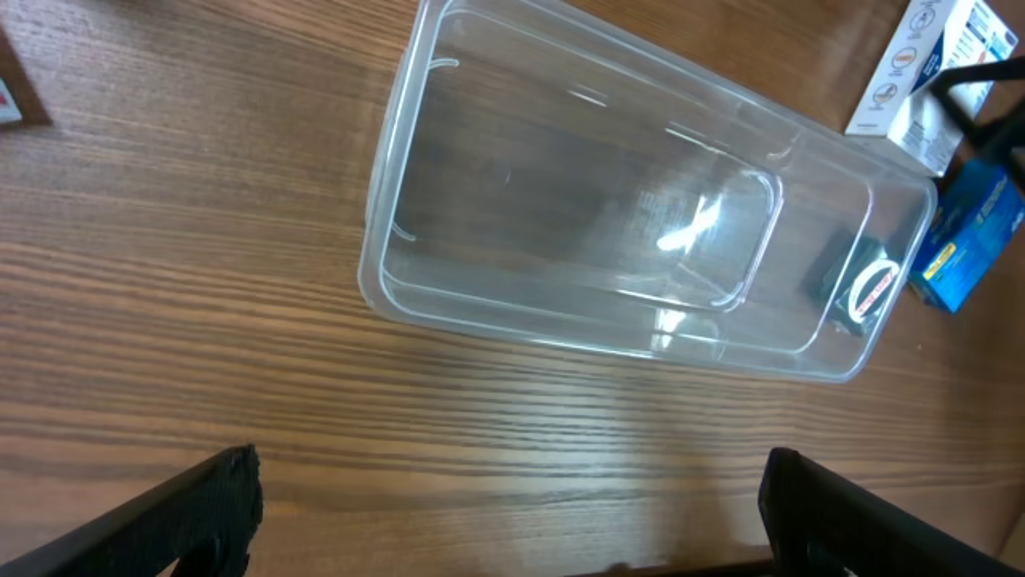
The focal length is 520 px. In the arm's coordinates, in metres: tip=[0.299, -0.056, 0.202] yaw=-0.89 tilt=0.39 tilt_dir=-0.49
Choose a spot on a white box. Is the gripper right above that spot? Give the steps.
White box: at (952, 34)
Where the gripper would land: (399, 284)
Offset right in the picture ≈ 0.385 m
Offset up in the picture ≈ 0.123 m
Picture right, in the arm's axes = (cos(yaw), sin(yaw)) = (cos(-0.89), sin(-0.89)) = (0.629, -0.777)
Picture up, in the arm's axes = (-sin(yaw), cos(yaw)) = (0.777, 0.629)
Move = offset right * picture right + offset up * picture up = 0.385 * (0.629, -0.777) + 0.123 * (0.777, 0.629) = (0.338, -0.222) m
Goal = tip + move = (0.299, -0.056) + (0.338, -0.222) = (0.637, -0.278) m
Length of the move = sqrt(0.338^2 + (-0.222)^2) = 0.404 m
Lined up (within 0.02 m)? 0.404 >= 0.02, so no
